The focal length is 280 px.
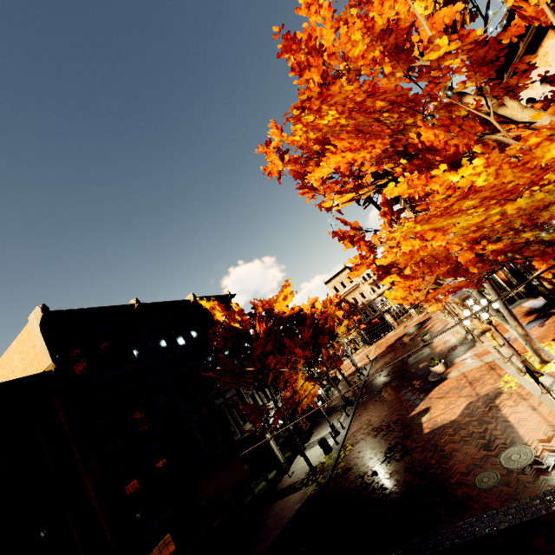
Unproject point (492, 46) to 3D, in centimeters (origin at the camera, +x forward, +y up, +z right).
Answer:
(251, 209, 195)

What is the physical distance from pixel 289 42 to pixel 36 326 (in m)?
15.7

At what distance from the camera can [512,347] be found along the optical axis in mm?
11133

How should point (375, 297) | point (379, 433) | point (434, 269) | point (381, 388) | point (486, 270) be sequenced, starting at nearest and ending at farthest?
point (486, 270), point (434, 269), point (379, 433), point (381, 388), point (375, 297)

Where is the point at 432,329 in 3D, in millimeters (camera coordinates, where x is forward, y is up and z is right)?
(30281, -5725, 16891)

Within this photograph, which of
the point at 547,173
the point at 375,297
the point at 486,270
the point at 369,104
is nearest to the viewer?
the point at 547,173

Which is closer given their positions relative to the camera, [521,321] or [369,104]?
[369,104]

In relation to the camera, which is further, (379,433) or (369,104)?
(379,433)

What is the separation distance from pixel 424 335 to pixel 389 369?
467cm

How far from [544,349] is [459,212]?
1261cm

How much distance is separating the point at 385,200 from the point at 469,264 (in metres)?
8.58

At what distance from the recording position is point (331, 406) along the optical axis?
90.3 ft

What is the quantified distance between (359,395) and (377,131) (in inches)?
992

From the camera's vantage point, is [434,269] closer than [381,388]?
Yes

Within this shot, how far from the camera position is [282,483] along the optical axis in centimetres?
1756

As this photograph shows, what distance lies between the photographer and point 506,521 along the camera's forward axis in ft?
22.1

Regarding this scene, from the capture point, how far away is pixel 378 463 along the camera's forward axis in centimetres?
1280

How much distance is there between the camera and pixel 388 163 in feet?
18.2

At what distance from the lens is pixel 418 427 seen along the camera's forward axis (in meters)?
13.4

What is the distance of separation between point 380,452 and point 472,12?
624 inches

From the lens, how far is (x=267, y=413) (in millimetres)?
16219

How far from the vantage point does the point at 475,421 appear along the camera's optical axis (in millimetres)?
11070

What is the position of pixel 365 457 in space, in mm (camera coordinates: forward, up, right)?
(14094, -9139, 4470)
